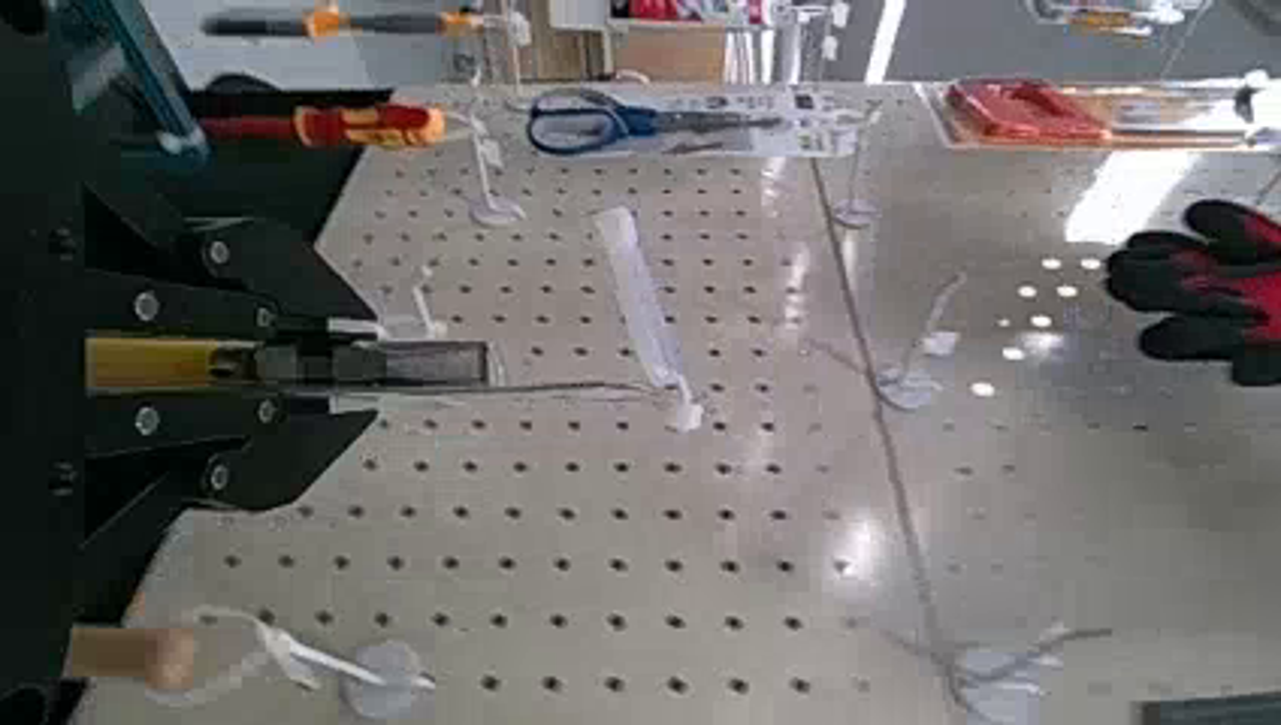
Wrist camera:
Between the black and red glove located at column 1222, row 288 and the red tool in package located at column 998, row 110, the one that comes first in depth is the black and red glove.
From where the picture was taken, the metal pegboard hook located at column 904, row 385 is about 16.0 inches away.
